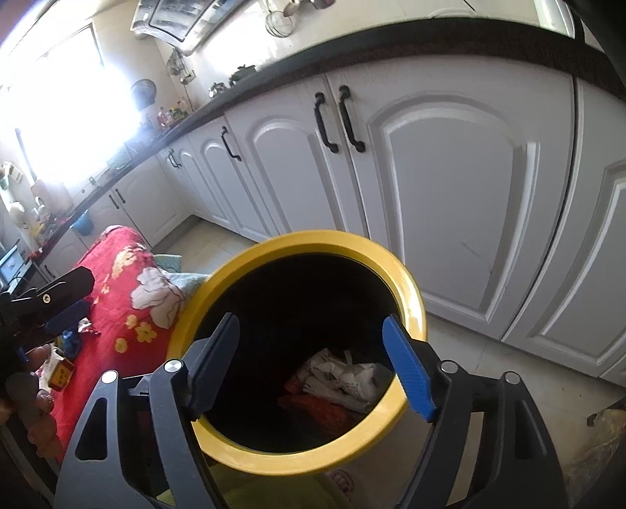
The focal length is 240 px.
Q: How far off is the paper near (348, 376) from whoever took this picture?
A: Somewhere near 30.4cm.
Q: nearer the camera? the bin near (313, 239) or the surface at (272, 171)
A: The bin near (313, 239) is closest.
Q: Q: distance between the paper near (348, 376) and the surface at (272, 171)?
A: Best guess: 54.6cm.
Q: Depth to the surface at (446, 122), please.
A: About 25.7cm from the camera.
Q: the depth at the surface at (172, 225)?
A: Around 162.9cm.
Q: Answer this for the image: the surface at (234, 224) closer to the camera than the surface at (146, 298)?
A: no
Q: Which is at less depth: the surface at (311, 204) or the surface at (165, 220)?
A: The surface at (311, 204), it seems.
